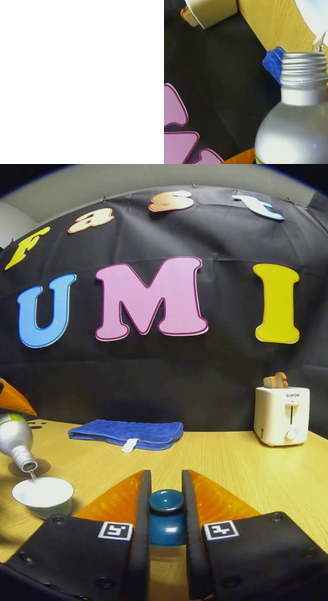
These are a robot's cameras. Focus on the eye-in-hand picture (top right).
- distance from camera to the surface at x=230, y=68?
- About 0.595 m.
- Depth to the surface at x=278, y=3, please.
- About 0.289 m.
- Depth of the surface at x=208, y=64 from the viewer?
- About 0.600 m.
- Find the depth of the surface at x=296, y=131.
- About 0.084 m.
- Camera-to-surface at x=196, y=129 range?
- About 0.533 m.
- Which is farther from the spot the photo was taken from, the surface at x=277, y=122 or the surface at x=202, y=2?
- The surface at x=202, y=2.
